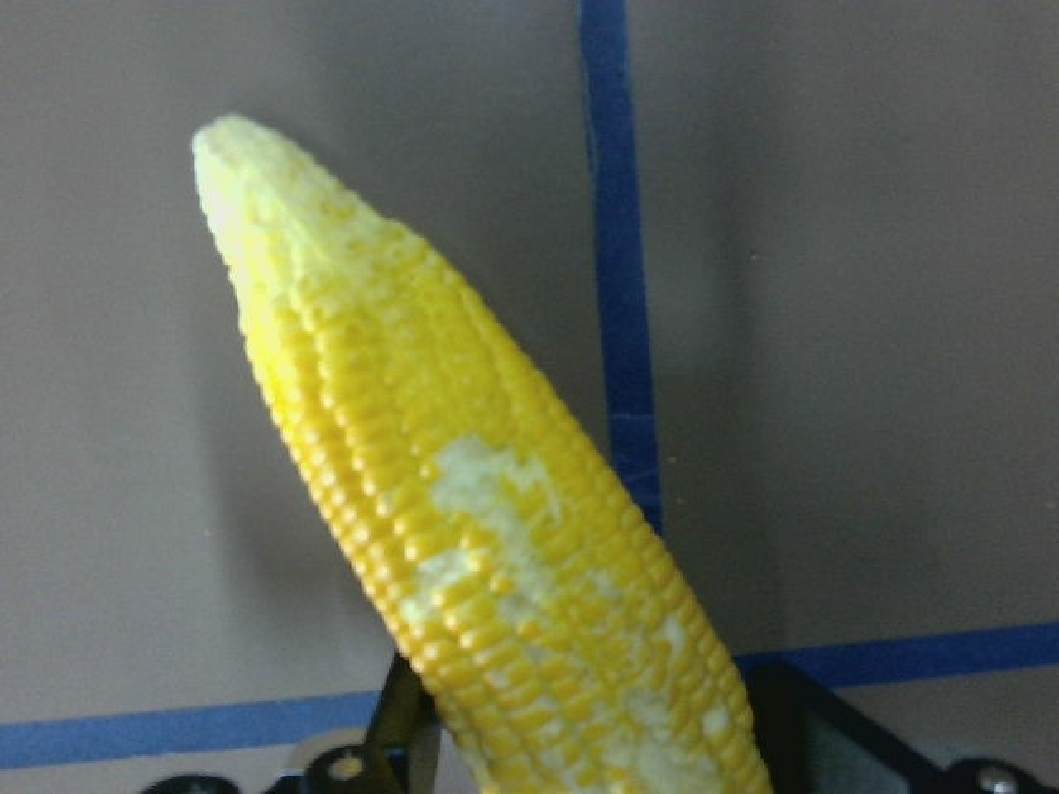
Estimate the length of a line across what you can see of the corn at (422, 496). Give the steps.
Actual size ≈ 4.3 cm
Opposite edges: (340, 545), (566, 412)
Size in the image = √((566 - 340)² + (545 - 412)²) = 262 px
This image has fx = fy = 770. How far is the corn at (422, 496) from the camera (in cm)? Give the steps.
Distance = focal length · actual size / size in the image = 770 · 4.3 / 262 = 12.6 cm
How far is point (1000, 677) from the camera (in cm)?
17.2
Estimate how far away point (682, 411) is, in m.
0.166
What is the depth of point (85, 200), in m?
0.157
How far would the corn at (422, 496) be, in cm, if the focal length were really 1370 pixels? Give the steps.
Distance = focal length · actual size / size in the image = 1370 · 4.3 / 262 = 22.5 cm
